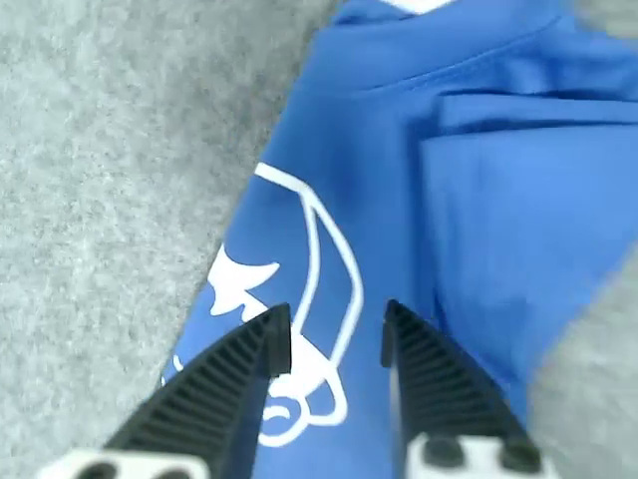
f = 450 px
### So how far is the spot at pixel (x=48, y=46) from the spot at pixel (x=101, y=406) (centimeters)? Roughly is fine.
17 centimetres

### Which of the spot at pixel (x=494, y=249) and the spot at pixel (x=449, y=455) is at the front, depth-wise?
The spot at pixel (x=449, y=455)

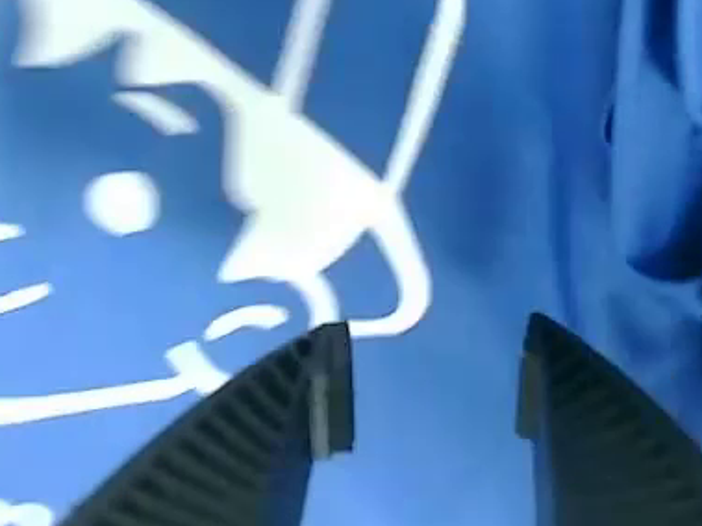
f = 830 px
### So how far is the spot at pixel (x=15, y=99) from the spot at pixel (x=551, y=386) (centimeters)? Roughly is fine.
10 centimetres

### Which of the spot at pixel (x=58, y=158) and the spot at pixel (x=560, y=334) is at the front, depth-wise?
The spot at pixel (x=560, y=334)

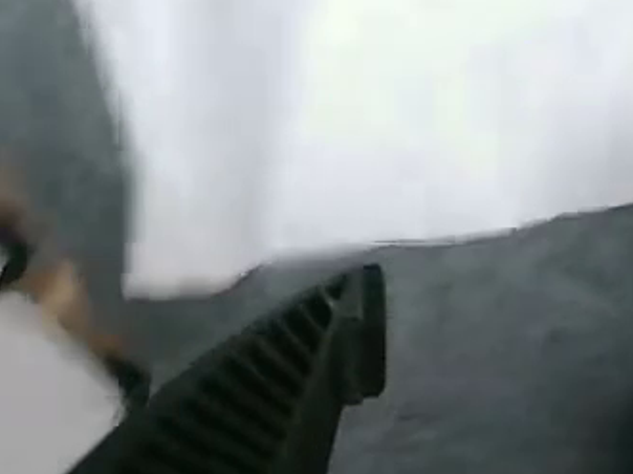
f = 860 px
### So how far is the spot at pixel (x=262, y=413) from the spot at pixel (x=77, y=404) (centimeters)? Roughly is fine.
15 centimetres

